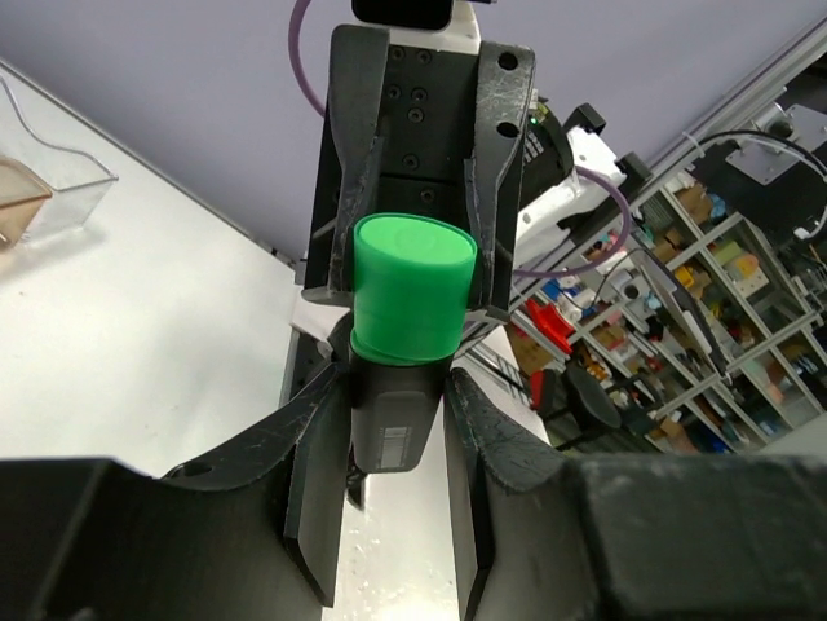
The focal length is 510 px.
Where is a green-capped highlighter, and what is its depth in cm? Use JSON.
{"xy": [415, 259], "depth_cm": 10.5}
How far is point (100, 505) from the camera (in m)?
0.033
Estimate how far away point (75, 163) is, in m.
0.449
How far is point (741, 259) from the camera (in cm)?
405.9
